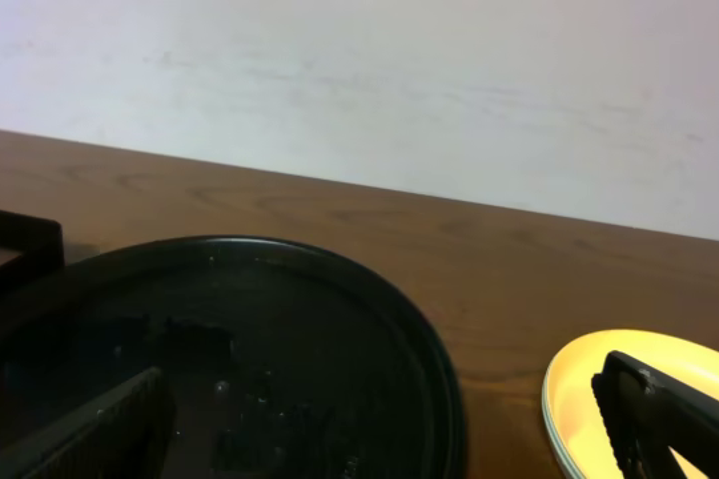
The black tray at <284, 333> is positioned to the gripper's left.
Along the gripper's pointing direction, the black tray at <284, 333> lies ahead of the fingertips by 0.219 meters.
